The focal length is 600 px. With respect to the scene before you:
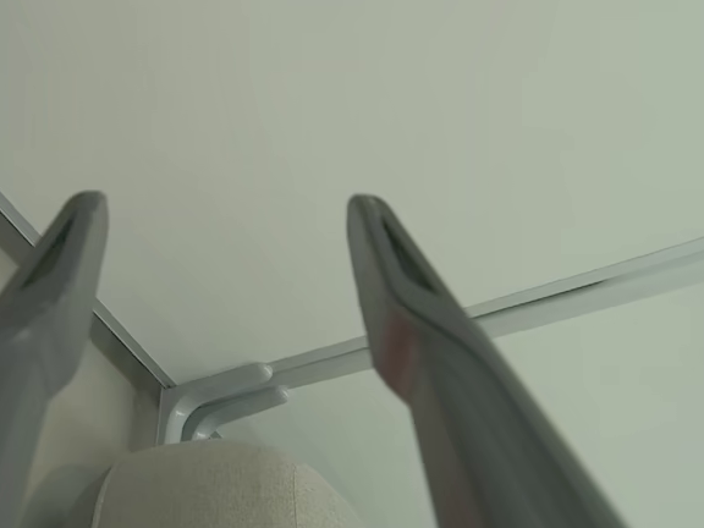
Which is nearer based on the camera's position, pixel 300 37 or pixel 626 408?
pixel 300 37

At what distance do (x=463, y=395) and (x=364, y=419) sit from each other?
40.98 inches

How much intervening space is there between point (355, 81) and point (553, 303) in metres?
0.468

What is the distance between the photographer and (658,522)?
4.907ft

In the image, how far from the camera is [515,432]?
0.239 ft

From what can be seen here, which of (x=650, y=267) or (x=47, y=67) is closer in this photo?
(x=47, y=67)

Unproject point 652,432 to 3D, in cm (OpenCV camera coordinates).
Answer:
(51.0, 28.5, 121.4)

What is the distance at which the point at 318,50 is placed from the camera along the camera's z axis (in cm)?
58.9

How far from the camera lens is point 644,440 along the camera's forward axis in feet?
4.036

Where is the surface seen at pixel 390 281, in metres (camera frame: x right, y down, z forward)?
(0.005, 0.002, 0.090)

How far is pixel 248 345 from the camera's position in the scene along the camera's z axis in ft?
2.999

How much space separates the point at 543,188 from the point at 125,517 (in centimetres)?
60.0

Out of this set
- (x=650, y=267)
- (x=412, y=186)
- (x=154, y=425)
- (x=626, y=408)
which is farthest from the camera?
(x=626, y=408)

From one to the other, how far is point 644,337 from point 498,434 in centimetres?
102.4

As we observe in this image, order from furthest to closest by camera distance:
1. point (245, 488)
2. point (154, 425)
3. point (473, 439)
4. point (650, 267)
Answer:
point (154, 425) → point (650, 267) → point (245, 488) → point (473, 439)

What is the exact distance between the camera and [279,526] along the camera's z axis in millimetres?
606

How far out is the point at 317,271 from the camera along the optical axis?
0.821 m

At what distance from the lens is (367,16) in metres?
0.572

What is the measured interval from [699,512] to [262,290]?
1.159 meters

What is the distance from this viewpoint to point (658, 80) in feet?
2.206

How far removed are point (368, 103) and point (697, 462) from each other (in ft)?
3.440

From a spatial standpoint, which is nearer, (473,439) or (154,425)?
(473,439)

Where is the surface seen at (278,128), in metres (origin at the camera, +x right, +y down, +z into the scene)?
(-0.079, -0.150, 0.648)
